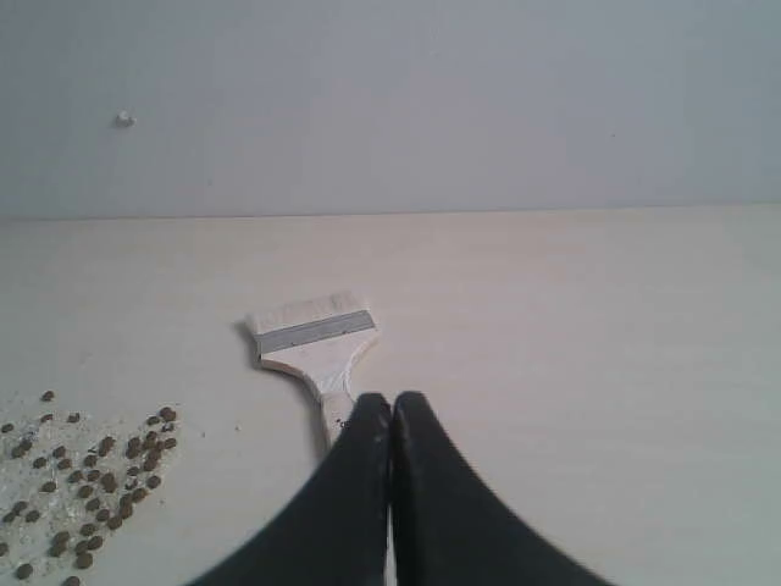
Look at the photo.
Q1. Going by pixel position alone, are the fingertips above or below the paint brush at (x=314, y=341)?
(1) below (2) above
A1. (1) below

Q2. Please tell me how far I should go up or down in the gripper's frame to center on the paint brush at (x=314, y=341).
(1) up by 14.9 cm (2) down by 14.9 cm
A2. (2) down by 14.9 cm

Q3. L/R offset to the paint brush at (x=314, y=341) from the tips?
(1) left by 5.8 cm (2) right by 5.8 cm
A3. (1) left by 5.8 cm

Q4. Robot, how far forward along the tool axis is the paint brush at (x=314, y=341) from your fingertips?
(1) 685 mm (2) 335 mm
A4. (2) 335 mm

